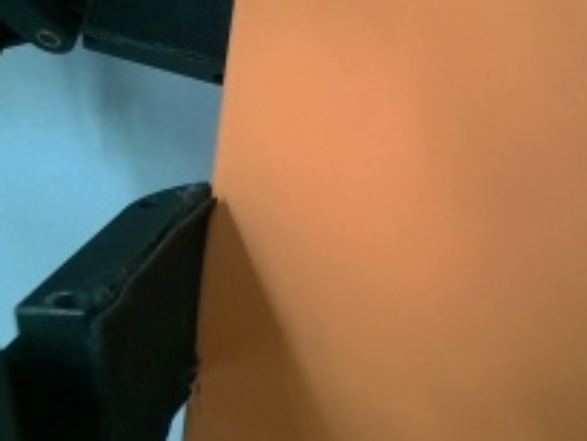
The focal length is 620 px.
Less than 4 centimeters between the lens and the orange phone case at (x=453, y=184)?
nope

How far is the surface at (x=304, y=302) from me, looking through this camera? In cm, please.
8

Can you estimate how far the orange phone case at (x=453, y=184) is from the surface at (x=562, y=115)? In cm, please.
2

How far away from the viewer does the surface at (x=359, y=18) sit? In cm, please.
9

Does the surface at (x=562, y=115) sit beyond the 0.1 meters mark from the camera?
nope

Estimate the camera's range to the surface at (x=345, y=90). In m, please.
0.09

